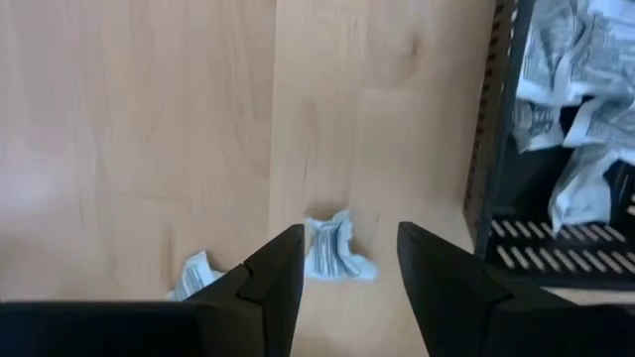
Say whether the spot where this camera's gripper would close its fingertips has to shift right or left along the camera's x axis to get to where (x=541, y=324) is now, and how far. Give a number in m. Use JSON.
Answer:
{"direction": "right", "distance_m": 0.021}

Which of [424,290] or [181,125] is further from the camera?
[181,125]

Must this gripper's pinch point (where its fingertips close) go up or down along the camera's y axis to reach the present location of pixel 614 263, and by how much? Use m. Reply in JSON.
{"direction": "down", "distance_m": 0.021}

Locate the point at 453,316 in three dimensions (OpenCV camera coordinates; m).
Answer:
(0.030, 0.030, 0.070)

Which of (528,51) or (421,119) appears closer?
(528,51)

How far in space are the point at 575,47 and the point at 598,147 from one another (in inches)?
2.02

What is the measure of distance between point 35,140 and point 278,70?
148 millimetres

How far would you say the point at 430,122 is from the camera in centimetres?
17.3

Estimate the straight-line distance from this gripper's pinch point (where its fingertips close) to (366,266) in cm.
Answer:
9.4

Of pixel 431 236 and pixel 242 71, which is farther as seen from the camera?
pixel 242 71

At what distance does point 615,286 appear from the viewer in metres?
0.142

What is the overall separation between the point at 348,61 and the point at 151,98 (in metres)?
0.109

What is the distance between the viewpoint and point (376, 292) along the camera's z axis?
0.202 m

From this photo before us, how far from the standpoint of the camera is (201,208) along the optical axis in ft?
0.629

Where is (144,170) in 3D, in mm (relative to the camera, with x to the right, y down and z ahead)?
(-102, -6, 187)

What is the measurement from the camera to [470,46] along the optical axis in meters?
0.162

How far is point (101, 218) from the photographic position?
0.196 metres

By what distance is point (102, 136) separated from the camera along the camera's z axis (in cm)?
18.3

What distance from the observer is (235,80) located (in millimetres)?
171

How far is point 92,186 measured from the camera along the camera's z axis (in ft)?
0.626

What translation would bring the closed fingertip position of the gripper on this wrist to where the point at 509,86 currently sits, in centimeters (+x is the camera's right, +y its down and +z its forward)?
(6.3, -5.4, 1.3)

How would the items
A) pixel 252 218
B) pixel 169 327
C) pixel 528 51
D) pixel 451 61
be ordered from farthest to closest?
1. pixel 252 218
2. pixel 451 61
3. pixel 528 51
4. pixel 169 327

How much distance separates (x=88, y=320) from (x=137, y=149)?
0.171 meters

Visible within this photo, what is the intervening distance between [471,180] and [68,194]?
234mm

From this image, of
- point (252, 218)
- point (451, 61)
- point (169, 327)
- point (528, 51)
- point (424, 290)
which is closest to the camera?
point (169, 327)

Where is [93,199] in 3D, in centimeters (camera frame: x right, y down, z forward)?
(-13.6, 1.2, 19.3)

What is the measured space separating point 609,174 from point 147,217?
0.262 meters
